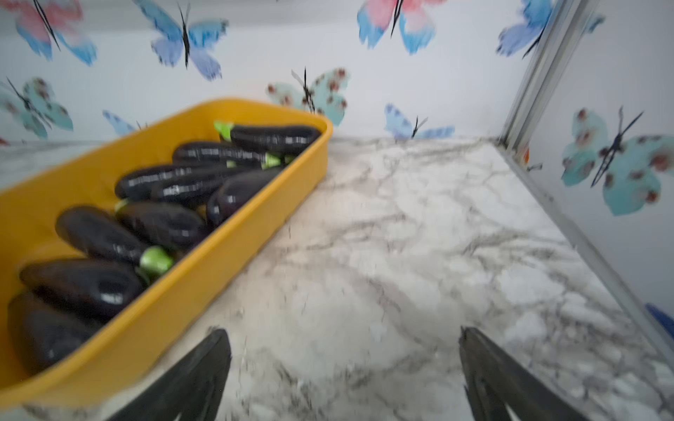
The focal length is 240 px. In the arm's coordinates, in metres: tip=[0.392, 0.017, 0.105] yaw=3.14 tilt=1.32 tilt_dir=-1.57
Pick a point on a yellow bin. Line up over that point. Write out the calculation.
Yellow bin: pixel (118, 355)
Going straight down, the gripper lands at: (343, 408)
Offset right in the image: about -0.140 m
Offset up in the image: about 0.016 m
Image right, in the arm's axes = (cos(yaw), sin(yaw)) = (cos(3.14), sin(3.14)) = (-1.000, 0.002)
Image up, in the arm's axes = (-sin(yaw), cos(yaw)) = (-0.002, -1.000)
Move = offset right * image right + offset up * image up = -0.140 * (-1.000, 0.002) + 0.016 * (-0.002, -1.000) = (0.140, -0.016) m
Goal = tip + move = (0.392, 0.017) + (0.140, -0.016) = (0.532, 0.001) m
Length of the move = sqrt(0.140^2 + (-0.016)^2) = 0.141 m
Lined up before moving (within 0.02 m)? 0.141 >= 0.02, so no
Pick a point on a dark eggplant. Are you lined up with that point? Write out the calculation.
Dark eggplant: pixel (87, 228)
Going straight down, the gripper lands at: (343, 408)
Offset right in the image: about -0.254 m
Offset up in the image: about 0.126 m
Image right, in the arm's axes = (cos(yaw), sin(yaw)) = (cos(3.14), sin(3.14)) = (-1.000, 0.002)
Image up, in the arm's axes = (-sin(yaw), cos(yaw)) = (-0.002, -1.000)
Move = offset right * image right + offset up * image up = -0.254 * (-1.000, 0.002) + 0.126 * (-0.002, -1.000) = (0.254, -0.127) m
Goal = tip + move = (0.392, 0.017) + (0.254, -0.127) = (0.646, -0.110) m
Length of the move = sqrt(0.254^2 + (-0.127)^2) = 0.284 m
Lined up (within 0.02 m)? 0.284 >= 0.02, so no
